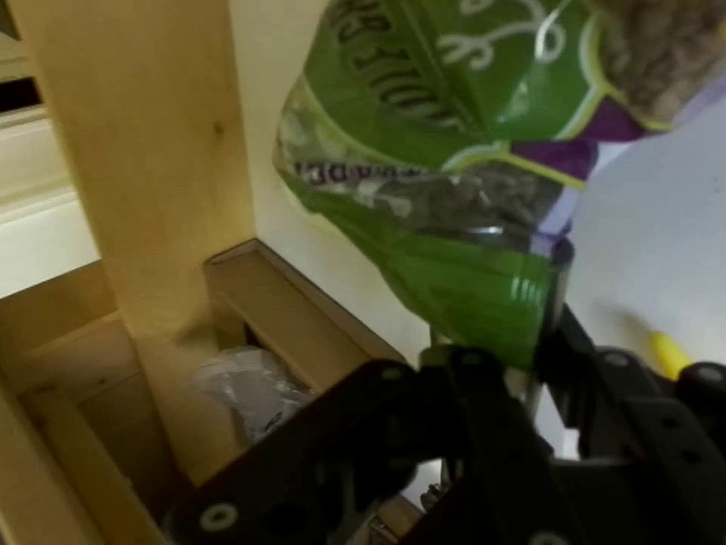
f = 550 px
The distance from the camera to the grip near (486,414) is 9.7 centimeters.
The distance from the camera to the cardboard box near (299,310) is 36.4 centimeters.
The distance from the camera to pixel (452,350) is 13.3 centimeters.
The distance from the camera to pixel (605,323) is 19.8 centimeters.
The distance from the camera to pixel (596,419) is 11.8 centimeters.
The distance from the camera to pixel (264,165) is 34.7 centimeters.
Comparing how far pixel (526,313) and pixel (608,400) are from the camera, the nearer is pixel (608,400).
Seen from the camera, pixel (158,138) lies at a depth of 31.4 centimeters.
